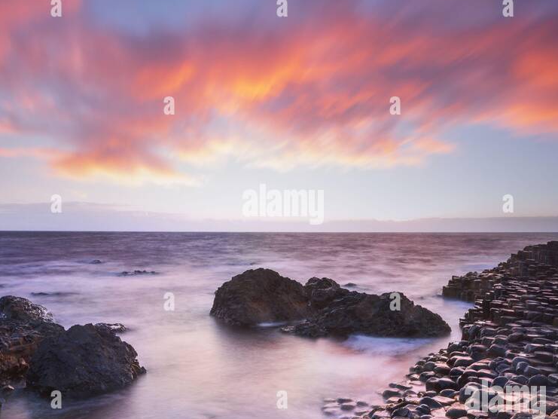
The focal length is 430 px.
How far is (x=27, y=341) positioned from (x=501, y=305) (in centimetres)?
1227

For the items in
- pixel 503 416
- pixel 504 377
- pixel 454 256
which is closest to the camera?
pixel 503 416

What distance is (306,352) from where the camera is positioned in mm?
12134

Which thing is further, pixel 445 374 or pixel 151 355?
pixel 151 355

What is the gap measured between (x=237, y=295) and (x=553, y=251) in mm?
18109

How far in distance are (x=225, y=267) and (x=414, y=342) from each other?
3242cm

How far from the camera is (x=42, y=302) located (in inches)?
866

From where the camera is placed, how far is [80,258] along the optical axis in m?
51.4

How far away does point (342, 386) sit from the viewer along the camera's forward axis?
9.44 metres

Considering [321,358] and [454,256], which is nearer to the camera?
[321,358]

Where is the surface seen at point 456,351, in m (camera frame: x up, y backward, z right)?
(-3.18, -9.21, 3.94)

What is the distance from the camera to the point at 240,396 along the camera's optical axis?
9.15 metres

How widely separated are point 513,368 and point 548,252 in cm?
1900

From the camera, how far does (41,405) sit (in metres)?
7.93

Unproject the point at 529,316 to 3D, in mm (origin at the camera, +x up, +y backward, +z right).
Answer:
(-2620, -10122, 6075)

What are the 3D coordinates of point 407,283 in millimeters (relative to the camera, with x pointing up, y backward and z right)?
(-5236, -29069, 8836)

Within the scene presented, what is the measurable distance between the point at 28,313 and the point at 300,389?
31.6 feet

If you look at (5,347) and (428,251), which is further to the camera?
(428,251)

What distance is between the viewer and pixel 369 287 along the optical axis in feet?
89.2

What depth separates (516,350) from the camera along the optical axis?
7.91 m

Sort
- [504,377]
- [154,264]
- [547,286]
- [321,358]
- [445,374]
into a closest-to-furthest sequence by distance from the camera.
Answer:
[504,377] → [445,374] → [321,358] → [547,286] → [154,264]

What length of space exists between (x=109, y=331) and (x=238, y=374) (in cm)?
329

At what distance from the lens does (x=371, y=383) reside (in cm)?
955
